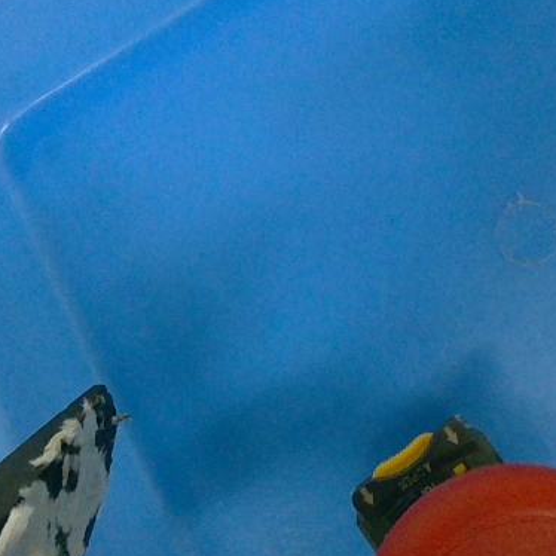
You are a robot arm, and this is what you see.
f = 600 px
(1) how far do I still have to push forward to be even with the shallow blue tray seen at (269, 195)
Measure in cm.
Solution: 6.8 centimeters
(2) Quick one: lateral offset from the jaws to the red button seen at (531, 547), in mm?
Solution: 15 millimeters to the right
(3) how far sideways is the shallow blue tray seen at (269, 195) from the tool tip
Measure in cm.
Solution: 2.0 centimeters to the left
